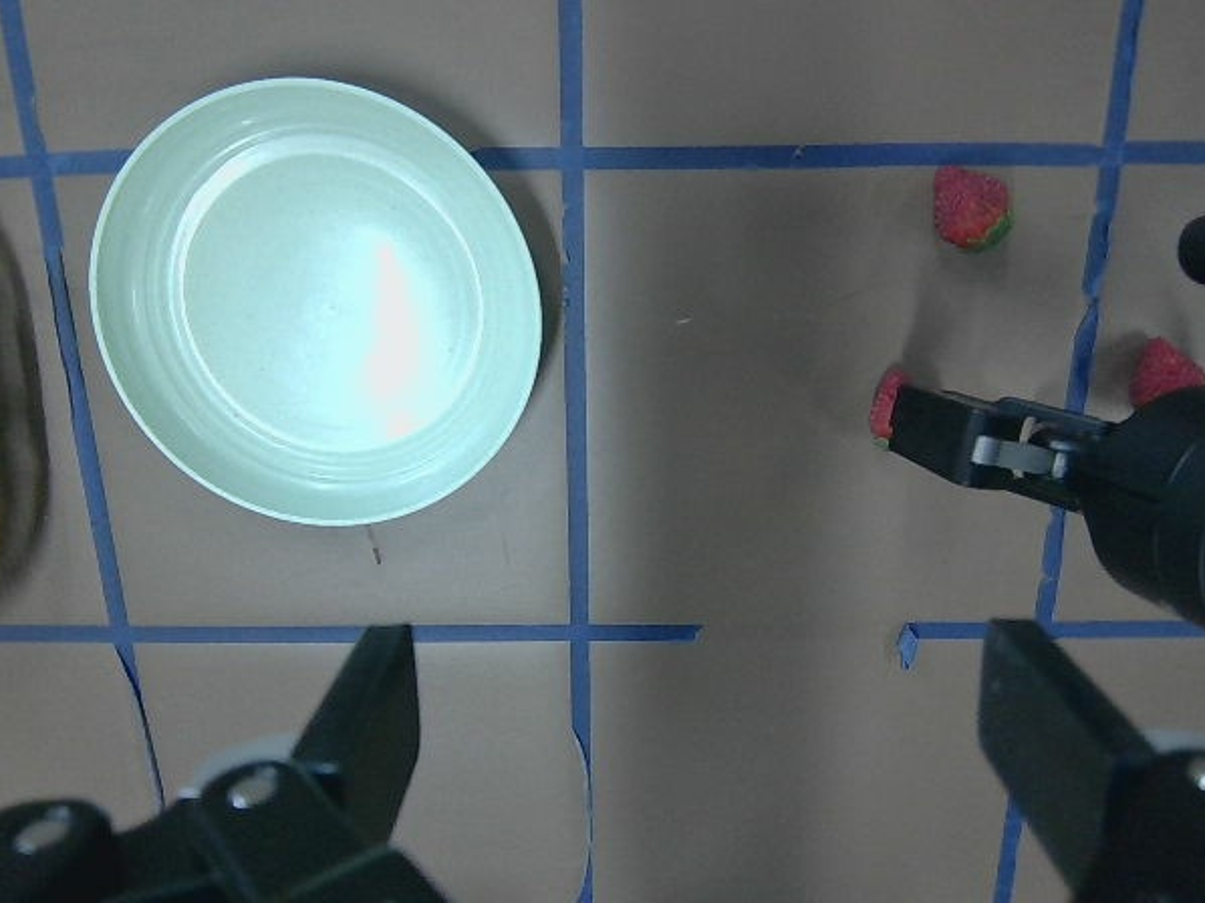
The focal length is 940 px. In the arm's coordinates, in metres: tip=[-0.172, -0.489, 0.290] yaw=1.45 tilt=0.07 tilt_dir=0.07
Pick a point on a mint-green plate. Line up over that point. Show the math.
Mint-green plate: at (315, 279)
Spot straight below the gripper: (658, 329)
Error right in the picture ≈ -0.155 m
Error up in the picture ≈ 0.026 m
Picture right, in the arm's axes = (cos(yaw), sin(yaw)) = (cos(1.45), sin(1.45)) = (0.121, 0.993)
Picture up, in the arm's axes = (-sin(yaw), cos(yaw)) = (-0.993, 0.121)
Move = error right · picture right + error up · picture up = -0.155 · (0.121, 0.993) + 0.026 · (-0.993, 0.121) = (-0.045, -0.151) m
Target = tip + move = (-0.172, -0.489) + (-0.045, -0.151) = (-0.217, -0.640) m
Length of the move = √((-0.045)² + (-0.151)²) = 0.158 m
Lined up before moving (within 0.02 m)? 0.158 ≥ 0.02, so no
